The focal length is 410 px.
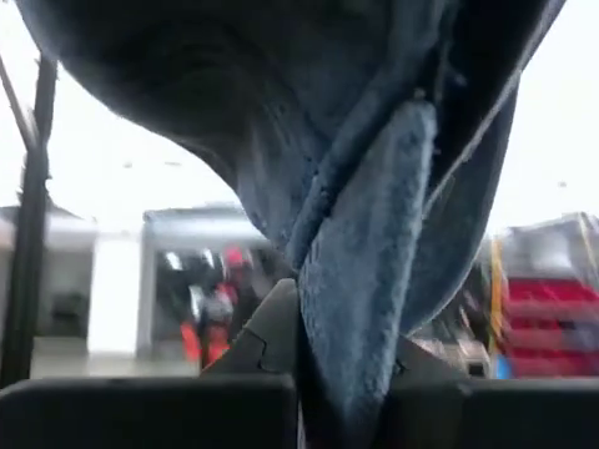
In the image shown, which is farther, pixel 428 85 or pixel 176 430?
pixel 428 85

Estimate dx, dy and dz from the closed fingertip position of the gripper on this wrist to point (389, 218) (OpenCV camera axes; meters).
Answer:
(0.012, -0.020, -0.050)

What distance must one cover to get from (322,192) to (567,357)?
17.023ft

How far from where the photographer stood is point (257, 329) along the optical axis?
0.239 ft

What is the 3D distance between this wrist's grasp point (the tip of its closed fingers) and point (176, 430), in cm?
7.7

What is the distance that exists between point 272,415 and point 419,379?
0.106 ft

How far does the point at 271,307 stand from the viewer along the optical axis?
84 millimetres

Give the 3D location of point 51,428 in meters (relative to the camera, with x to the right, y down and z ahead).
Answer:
(-0.022, 0.018, 0.033)

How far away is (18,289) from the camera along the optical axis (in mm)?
553

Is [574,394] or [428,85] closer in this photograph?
[574,394]

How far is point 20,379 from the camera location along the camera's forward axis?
0.54m

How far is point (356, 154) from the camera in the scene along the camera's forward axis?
0.216ft

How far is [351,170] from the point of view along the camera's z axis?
2.63 inches

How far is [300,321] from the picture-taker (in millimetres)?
80

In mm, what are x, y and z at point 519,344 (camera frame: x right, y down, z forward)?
(2230, 1228, 4256)

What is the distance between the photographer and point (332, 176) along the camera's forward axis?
7.0 cm

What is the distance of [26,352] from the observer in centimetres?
55.3

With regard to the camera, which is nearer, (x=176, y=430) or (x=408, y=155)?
(x=176, y=430)

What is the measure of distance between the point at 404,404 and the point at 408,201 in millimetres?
27

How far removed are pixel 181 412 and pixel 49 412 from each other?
0.038 feet

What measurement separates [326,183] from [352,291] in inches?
0.75

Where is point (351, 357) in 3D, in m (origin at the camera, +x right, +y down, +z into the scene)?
(0.009, 0.022, 0.068)
